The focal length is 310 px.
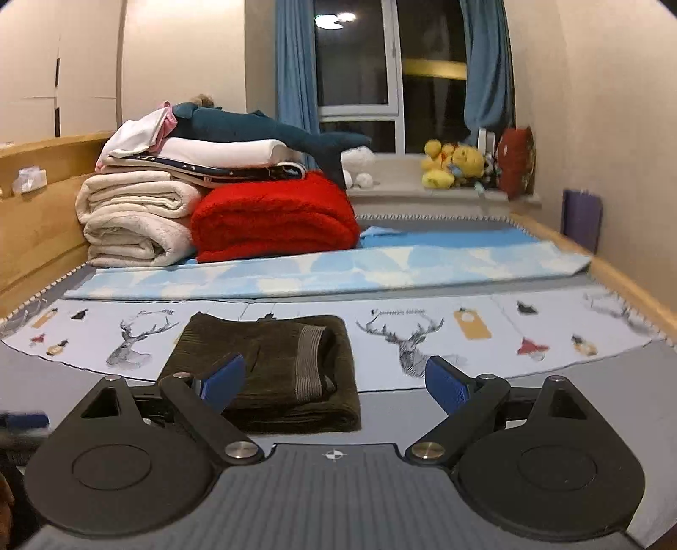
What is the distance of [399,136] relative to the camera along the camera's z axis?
2.114 m

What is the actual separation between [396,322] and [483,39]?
7.686 feet

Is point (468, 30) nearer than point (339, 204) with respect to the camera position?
No

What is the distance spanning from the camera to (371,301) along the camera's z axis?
0.728 metres

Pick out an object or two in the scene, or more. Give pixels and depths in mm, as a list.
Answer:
- pants (271, 360): 447 mm
- shark plush (262, 127): 993 mm

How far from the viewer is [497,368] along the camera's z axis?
0.472m

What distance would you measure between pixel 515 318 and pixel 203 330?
632 mm

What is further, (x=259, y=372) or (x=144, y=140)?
(x=144, y=140)

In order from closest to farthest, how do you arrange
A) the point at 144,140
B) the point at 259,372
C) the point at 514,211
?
the point at 259,372
the point at 144,140
the point at 514,211

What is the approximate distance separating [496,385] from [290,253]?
941 millimetres

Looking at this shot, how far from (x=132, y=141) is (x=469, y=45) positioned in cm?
234.1

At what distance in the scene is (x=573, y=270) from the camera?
78.9cm

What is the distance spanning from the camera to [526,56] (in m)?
1.203

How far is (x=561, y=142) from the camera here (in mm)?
1159

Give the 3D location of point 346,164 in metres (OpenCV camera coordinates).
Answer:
(0.041, -0.572, 1.402)

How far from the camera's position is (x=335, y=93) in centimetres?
202.9

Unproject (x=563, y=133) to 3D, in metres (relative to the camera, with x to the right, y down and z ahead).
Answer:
(1.121, -0.757, 1.128)

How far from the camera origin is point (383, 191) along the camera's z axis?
4.516ft
